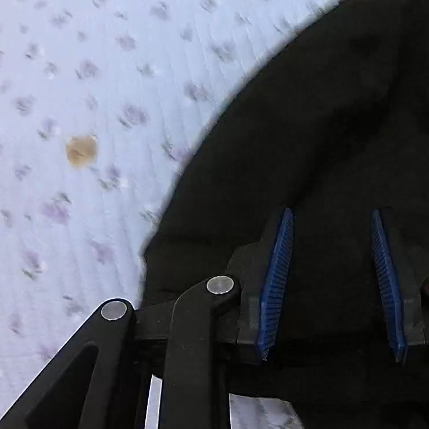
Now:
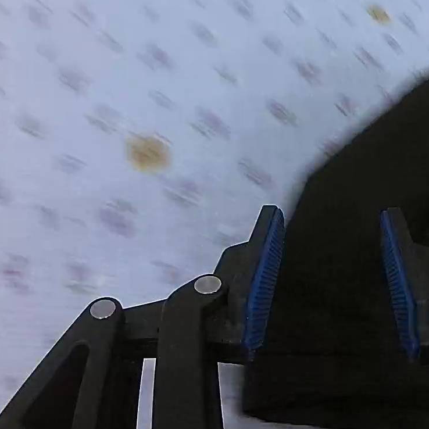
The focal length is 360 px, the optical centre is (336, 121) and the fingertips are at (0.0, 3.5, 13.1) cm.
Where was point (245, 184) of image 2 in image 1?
[165, 163]
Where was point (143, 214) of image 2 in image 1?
[78, 203]
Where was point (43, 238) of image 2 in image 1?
[5, 237]
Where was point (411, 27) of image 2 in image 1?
out of view
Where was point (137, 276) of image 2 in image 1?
[75, 257]
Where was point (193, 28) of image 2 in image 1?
[118, 39]
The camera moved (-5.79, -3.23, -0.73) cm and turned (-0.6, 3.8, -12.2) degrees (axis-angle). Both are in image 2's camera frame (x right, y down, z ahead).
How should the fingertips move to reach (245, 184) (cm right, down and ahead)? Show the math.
In image 1: (165, 163)
Lens distortion: too large to triangulate
Depth: about 17.2 cm
Right of the camera: about -4.5 cm
Down from the camera: about 3.1 cm
Offset = (right, down, depth) - fingertips = (-4.5, 3.1, 17.2) - (0.0, 3.5, 13.1) = (-4.5, -0.4, 4.1) cm
Between the fingers? no
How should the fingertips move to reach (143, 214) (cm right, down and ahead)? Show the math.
In image 1: (78, 203)
Lens distortion: too large to triangulate
Depth: about 14.4 cm
Right of the camera: about -8.8 cm
Down from the camera: about 4.3 cm
Offset = (right, down, depth) - fingertips = (-8.8, 4.3, 14.4) - (0.0, 3.5, 13.1) = (-8.8, 0.8, 1.3) cm
Between the fingers? no
